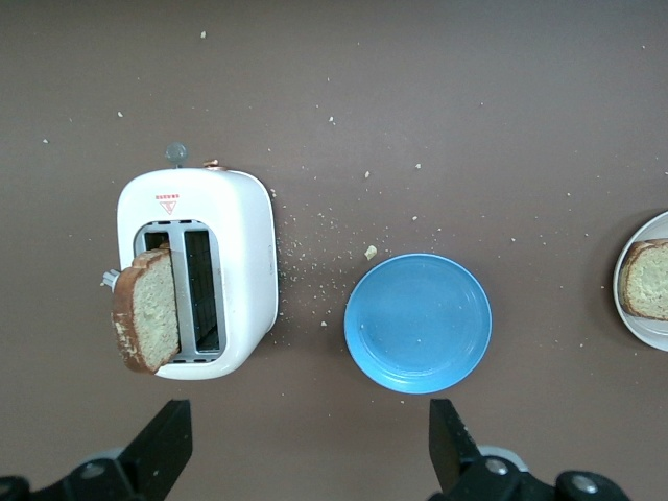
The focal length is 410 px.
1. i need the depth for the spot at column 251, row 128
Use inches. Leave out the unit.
21.3
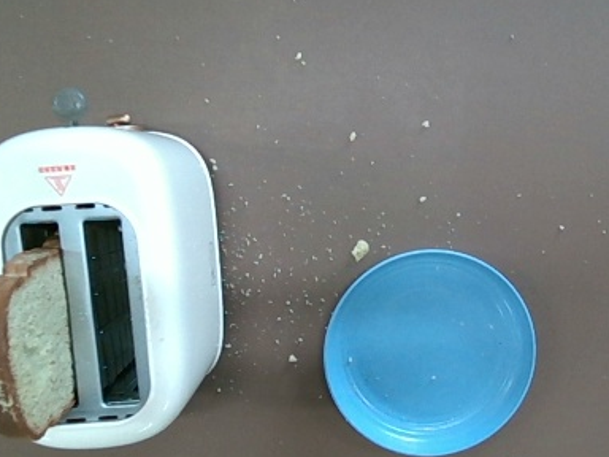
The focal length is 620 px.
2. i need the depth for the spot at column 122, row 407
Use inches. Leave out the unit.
16.9
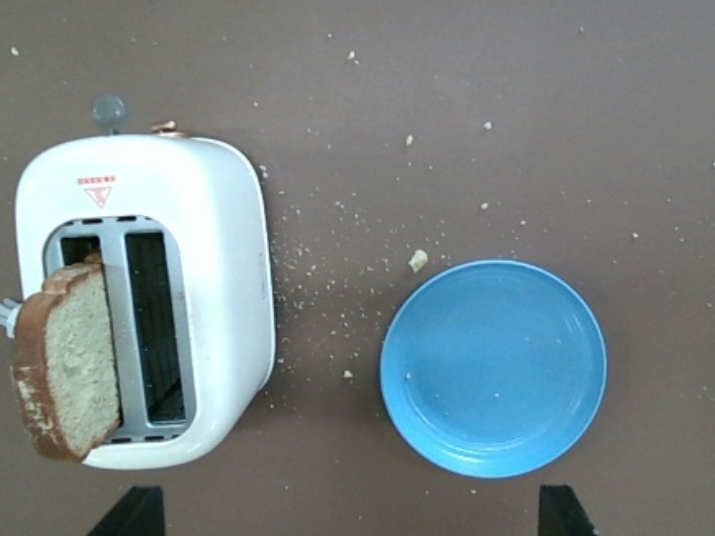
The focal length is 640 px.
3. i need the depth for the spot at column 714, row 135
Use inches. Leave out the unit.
20.9
